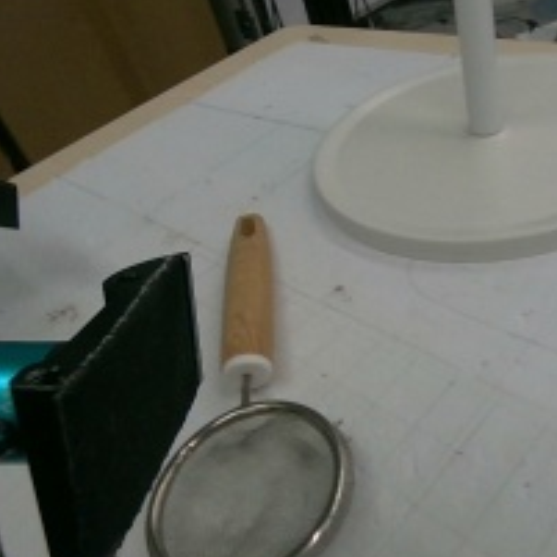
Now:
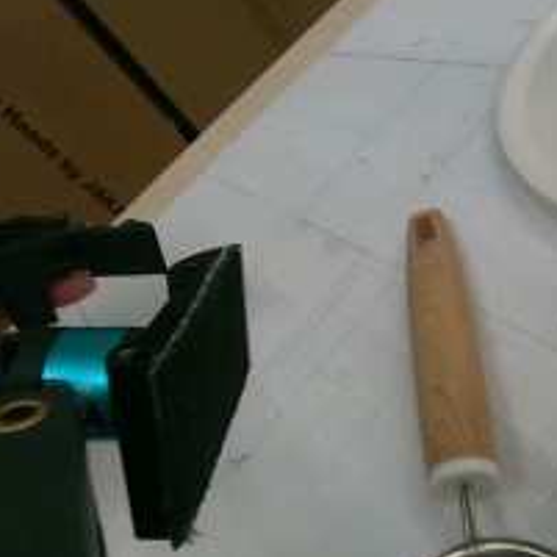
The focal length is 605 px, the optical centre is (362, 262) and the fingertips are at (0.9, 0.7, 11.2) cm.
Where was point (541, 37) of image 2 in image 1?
[355, 116]
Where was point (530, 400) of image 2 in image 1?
[303, 335]
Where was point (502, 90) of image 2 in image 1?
[322, 147]
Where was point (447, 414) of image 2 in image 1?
[242, 330]
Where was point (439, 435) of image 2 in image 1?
[234, 342]
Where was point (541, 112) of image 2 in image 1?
[345, 162]
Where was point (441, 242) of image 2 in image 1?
[259, 235]
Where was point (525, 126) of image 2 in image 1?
[333, 171]
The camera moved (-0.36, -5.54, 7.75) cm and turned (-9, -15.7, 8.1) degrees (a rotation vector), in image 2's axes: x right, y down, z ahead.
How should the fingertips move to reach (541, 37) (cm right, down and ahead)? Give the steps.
Same point in image 1: (355, 116)
Lens distortion: small
Without the rotation = (355, 116) rotated by (9, 15.7, -8.1) degrees = (499, -6)
Parallax in y = -6 − 37 = -43 px
Pixels from centre = -6 − 262 = -268 px
Depth = (focal length × move down − pixels from centre × move ahead) ÷ parallax = (605 × (-5.54) − (-268) × 7.75) ÷ (-43) = (-3351.7 − (-2077)) ÷ (-43) = -1274.7 ÷ (-43) = 29.6 cm
Right of the camera = (x − centre x) × depth ÷ focal length = (541 − 362) × 29.6 ÷ 605 = 8.8 cm
Down from the camera = (y − centre y) × depth ÷ focal length = (37 − 262) × 29.6 ÷ 605 = -11.0 cm
Offset = (right, down, depth) − fingertips = (8.8, -11.0, 29.6) − (0.9, 0.7, 11.2) = (7.9, -11.7, 18.4) cm
Between the fingers? no
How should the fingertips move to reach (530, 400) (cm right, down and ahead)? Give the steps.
Same point in image 1: (303, 335)
Lens distortion: small
Without the rotation = (303, 335) rotated by (9, 15.7, -8.1) degrees = (474, 235)
Parallax in y = 235 − 400 = -165 px
Pixels from centre = 235 − 262 = -27 px
Depth = (focal length × move down − pixels from centre × move ahead) ÷ parallax = (605 × (-5.54) − (-27) × 7.75) ÷ (-165) = (-3351.7 − (-209.25)) ÷ (-165) = -3142.45 ÷ (-165) = 19.0 cm
Right of the camera = (x − centre x) × depth ÷ focal length = (530 − 362) × 19.0 ÷ 605 = 5.3 cm
Down from the camera = (y − centre y) × depth ÷ focal length = (400 − 262) × 19.0 ÷ 605 = 4.3 cm
Offset = (right, down, depth) − fingertips = (5.3, 4.3, 19.0) − (0.9, 0.7, 11.2) = (4.4, 3.6, 7.8) cm
Between the fingers? no
